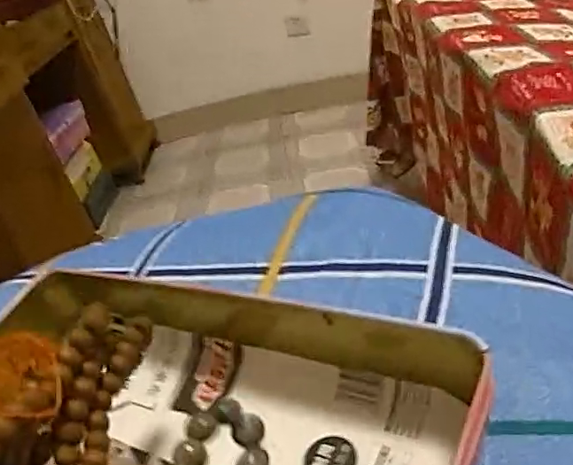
The spot at pixel (547, 307) from the tin seen at (300, 324), distance (mm)? No need to be exact. Use a full sentence.
=> The distance of the spot at pixel (547, 307) from the tin seen at (300, 324) is about 107 mm.
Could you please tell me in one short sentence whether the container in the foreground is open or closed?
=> The container is open.
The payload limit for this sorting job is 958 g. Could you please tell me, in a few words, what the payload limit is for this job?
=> 958 g
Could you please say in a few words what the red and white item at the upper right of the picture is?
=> A patterned cloth
The printed paper seen at (353, 426) — depth (mm)? No need to be exact. Use a full sentence.
=> In this image, the depth of the printed paper seen at (353, 426) is roughly 183 mm.
The tin seen at (300, 324) and the brown beads seen at (77, 430): which of them is farther from the lens? Use a full sentence.
=> Checking the tin seen at (300, 324) against the brown beads seen at (77, 430), the farther from the camera turns out to be the tin.
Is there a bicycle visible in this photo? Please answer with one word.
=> No
